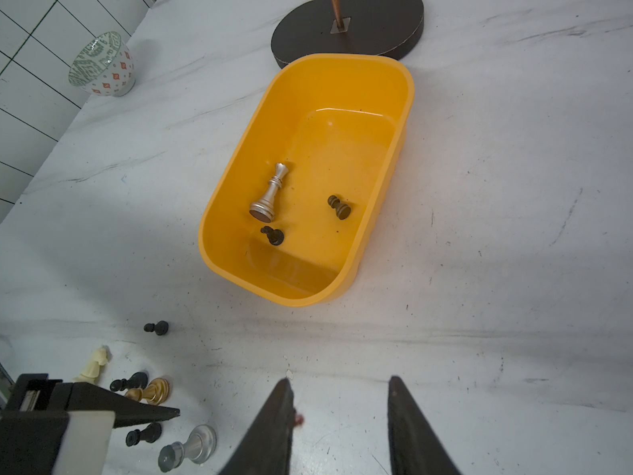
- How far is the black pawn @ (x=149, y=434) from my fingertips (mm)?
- Roughly 288 millimeters.
